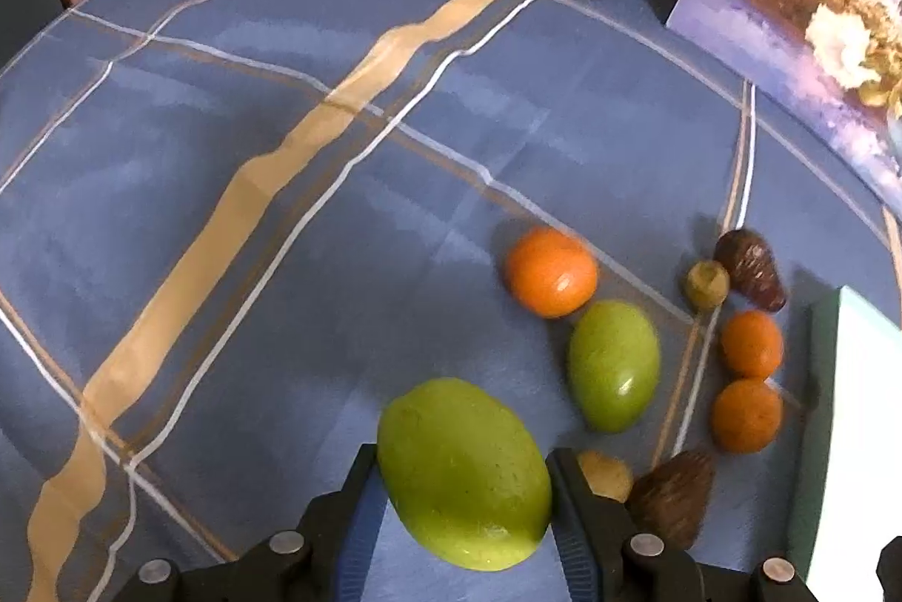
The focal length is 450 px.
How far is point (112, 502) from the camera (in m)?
0.14
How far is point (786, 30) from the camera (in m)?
0.25
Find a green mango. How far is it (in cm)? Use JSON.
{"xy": [463, 471], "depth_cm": 9.1}
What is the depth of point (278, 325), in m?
0.17
